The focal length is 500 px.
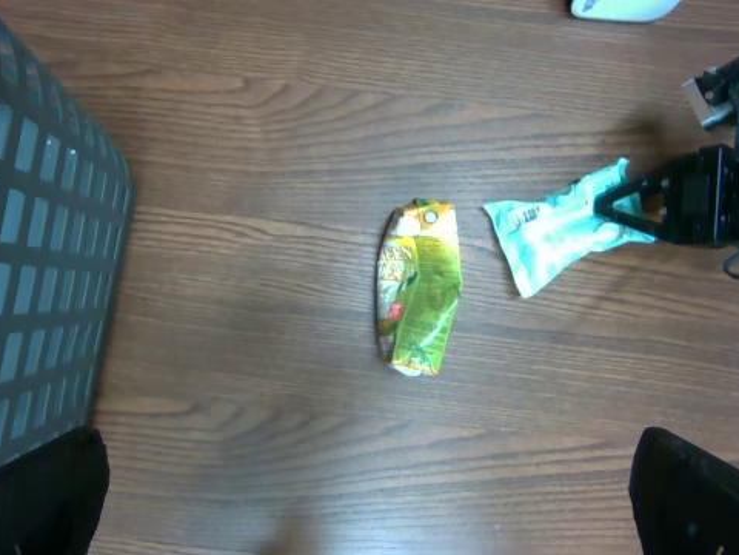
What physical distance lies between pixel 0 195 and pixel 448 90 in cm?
35.1

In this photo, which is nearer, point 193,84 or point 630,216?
point 630,216

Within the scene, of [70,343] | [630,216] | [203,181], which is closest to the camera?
[70,343]

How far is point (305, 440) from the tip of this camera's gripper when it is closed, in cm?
35.2

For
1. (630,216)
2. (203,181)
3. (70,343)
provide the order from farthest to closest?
(203,181) > (630,216) > (70,343)

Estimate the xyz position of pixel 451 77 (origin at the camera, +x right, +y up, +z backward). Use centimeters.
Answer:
(7.3, 17.8, -44.7)

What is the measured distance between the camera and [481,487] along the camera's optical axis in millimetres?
431

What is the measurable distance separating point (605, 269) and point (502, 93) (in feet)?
0.594

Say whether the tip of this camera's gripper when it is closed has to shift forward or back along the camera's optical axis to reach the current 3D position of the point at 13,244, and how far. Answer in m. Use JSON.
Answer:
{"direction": "forward", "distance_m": 0.150}

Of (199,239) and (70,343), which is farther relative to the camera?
(199,239)

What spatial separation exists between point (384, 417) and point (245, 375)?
124 millimetres

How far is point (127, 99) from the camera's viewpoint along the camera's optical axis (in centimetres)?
43.4

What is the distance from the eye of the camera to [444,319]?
379mm

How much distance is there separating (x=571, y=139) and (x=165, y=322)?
393mm

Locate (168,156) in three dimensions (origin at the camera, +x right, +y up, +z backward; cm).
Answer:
(-17.6, 10.6, -43.3)

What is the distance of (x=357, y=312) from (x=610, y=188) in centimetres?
24.0

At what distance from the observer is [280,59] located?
1.449ft

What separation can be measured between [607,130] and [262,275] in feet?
1.094

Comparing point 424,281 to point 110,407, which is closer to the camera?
point 424,281

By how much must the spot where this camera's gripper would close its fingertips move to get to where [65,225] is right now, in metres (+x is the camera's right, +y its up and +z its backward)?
(-0.182, 0.065, -0.204)

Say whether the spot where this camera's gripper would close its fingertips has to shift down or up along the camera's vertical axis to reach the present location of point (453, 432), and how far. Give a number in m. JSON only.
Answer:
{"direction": "down", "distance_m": 0.100}

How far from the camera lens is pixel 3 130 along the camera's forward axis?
22.2 cm

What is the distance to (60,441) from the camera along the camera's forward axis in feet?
0.270

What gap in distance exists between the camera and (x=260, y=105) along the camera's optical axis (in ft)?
1.440

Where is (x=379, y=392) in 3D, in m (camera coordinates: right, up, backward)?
(0.008, -0.099, -0.431)

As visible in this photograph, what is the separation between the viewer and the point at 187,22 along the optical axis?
1.443ft

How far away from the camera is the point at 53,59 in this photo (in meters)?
0.433
